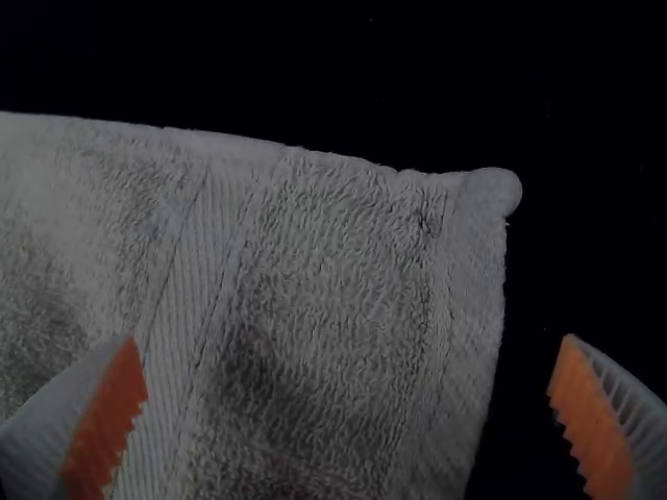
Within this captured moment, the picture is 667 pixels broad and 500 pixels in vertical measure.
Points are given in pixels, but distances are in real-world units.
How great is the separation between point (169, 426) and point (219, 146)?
2.92 inches

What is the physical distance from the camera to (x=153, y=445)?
0.428ft

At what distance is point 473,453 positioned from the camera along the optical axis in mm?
111

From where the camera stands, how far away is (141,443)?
13.2 cm

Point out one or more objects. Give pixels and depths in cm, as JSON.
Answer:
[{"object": "towel", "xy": [324, 282], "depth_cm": 13.0}]

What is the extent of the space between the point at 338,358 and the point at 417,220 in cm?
3.5

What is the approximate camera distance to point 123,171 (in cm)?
15.8

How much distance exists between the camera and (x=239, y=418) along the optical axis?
0.415ft

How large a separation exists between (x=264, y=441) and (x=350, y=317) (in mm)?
34

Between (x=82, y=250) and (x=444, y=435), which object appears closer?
(x=444, y=435)

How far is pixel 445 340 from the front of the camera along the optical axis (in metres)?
0.12

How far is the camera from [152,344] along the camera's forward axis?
13.8 cm

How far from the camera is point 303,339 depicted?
12.9cm

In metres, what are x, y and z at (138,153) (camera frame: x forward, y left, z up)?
(0.158, 0.060, 0.032)

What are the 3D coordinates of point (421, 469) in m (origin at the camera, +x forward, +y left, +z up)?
(0.113, -0.017, -0.044)

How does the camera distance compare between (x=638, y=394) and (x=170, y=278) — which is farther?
(x=170, y=278)

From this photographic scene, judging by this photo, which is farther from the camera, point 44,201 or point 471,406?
point 44,201

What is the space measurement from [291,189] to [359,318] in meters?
0.04
